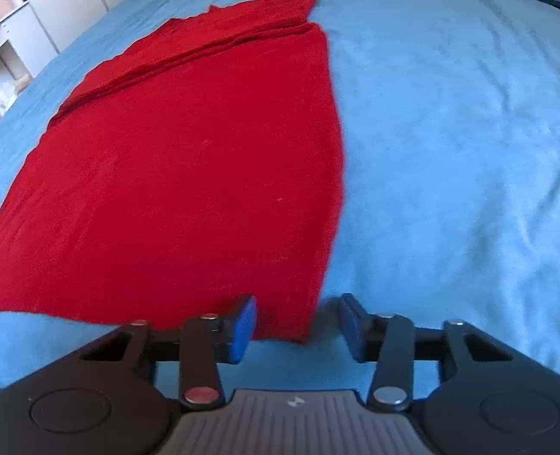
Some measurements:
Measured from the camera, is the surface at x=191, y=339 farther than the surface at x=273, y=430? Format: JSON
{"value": true}
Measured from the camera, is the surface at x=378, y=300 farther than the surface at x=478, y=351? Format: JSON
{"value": true}
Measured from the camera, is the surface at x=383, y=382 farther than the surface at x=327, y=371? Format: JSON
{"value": false}
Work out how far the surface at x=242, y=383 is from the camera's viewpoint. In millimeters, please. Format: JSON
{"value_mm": 131}
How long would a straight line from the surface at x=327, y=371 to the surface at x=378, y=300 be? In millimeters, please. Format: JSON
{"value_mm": 44}
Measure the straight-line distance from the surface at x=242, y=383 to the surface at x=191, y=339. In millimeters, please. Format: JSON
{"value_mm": 61}
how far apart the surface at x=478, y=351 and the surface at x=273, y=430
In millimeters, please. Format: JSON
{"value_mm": 63}
